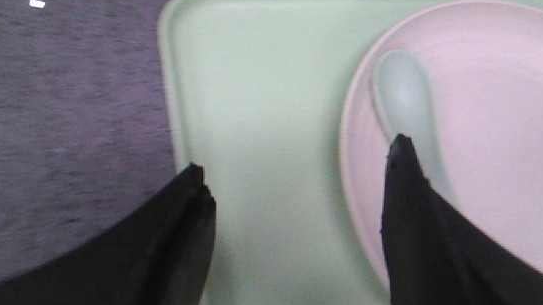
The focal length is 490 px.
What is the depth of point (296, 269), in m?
0.241
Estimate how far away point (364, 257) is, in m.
0.250
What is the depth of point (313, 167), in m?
0.265
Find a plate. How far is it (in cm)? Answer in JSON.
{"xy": [501, 60], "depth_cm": 31.9}
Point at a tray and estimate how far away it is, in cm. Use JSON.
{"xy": [261, 57], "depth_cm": 28.6}
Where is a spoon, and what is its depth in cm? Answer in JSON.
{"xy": [403, 100], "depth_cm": 27.3}
